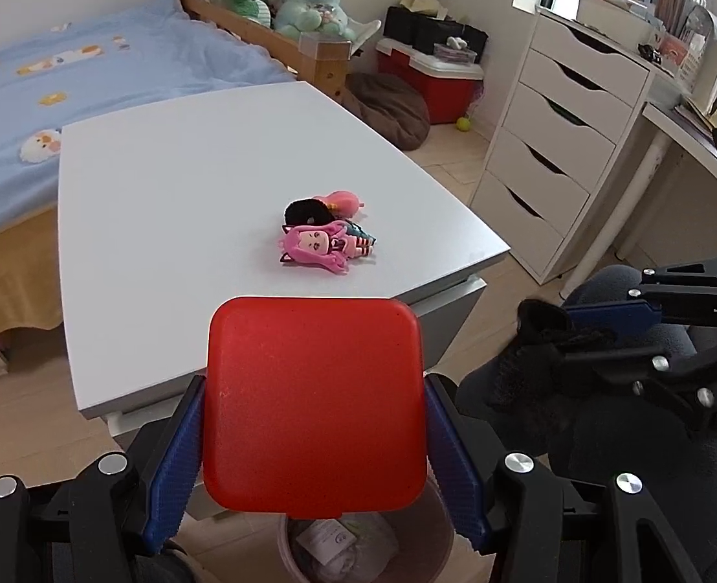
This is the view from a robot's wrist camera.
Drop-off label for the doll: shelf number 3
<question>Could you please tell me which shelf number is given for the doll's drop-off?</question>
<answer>The doll's drop-off is shelf number 3.</answer>
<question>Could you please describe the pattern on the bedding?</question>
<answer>The bedding has cartoon-like designs scattered over a plain background.</answer>
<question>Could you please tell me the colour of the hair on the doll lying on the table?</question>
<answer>The doll's hair is pink.</answer>
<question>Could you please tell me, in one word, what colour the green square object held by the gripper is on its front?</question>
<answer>Red</answer>
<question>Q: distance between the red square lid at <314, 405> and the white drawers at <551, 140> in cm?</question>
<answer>104.1cm</answer>
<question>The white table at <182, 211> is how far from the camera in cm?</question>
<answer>28.9cm</answer>
